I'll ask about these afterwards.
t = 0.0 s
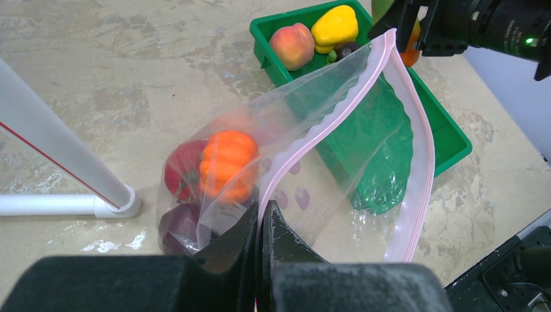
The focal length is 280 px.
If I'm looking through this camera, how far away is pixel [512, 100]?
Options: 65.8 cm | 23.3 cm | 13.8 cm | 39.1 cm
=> 65.8 cm
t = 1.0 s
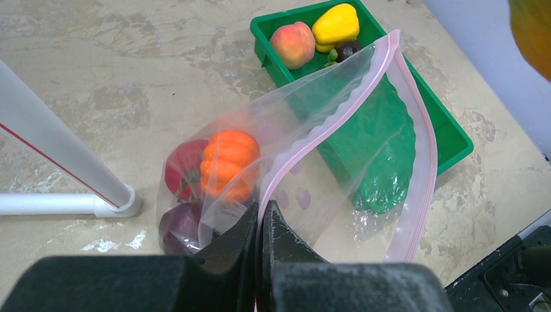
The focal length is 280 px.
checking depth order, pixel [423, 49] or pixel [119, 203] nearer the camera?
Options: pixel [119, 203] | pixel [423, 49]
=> pixel [119, 203]
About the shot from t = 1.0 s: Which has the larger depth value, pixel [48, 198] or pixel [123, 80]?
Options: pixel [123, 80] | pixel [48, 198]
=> pixel [123, 80]
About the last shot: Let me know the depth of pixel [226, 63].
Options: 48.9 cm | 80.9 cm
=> 48.9 cm
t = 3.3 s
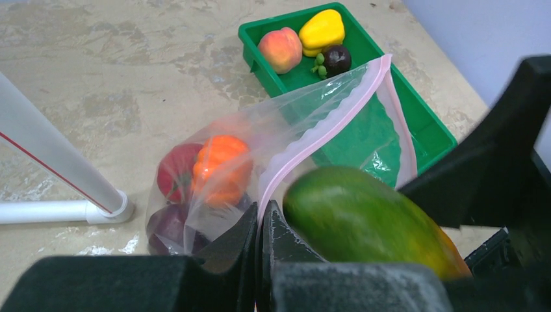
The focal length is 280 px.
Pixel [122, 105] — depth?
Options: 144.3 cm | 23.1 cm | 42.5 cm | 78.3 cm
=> 42.5 cm
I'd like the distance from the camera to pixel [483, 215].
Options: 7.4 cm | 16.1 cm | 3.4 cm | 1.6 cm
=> 16.1 cm
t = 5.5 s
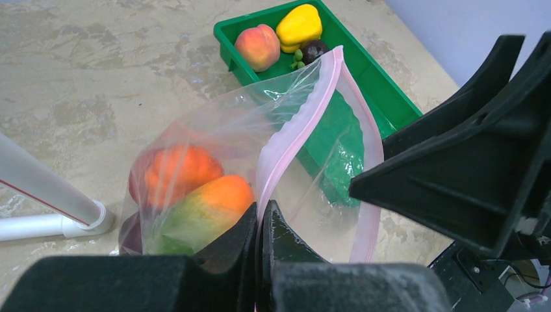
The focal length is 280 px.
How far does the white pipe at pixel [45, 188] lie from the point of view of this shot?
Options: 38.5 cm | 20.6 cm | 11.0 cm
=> 20.6 cm
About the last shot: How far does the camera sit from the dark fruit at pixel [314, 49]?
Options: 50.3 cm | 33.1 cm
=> 50.3 cm
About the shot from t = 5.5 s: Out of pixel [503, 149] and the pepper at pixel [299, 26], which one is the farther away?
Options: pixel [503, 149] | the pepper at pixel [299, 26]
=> the pepper at pixel [299, 26]
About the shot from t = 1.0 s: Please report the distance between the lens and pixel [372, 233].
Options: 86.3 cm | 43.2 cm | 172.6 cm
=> 43.2 cm
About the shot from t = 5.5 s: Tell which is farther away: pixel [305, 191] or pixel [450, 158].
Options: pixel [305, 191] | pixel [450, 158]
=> pixel [305, 191]
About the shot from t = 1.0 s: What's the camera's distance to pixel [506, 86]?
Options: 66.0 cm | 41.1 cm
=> 66.0 cm
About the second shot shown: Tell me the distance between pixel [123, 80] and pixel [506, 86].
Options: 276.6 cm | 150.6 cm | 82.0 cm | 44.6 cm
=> 82.0 cm
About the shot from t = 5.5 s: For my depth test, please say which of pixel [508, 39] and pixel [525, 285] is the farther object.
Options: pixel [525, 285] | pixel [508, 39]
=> pixel [525, 285]
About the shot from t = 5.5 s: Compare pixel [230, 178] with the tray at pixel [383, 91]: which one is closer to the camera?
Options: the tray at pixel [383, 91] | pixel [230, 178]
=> pixel [230, 178]
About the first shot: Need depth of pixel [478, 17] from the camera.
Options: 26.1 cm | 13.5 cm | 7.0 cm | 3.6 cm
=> 26.1 cm
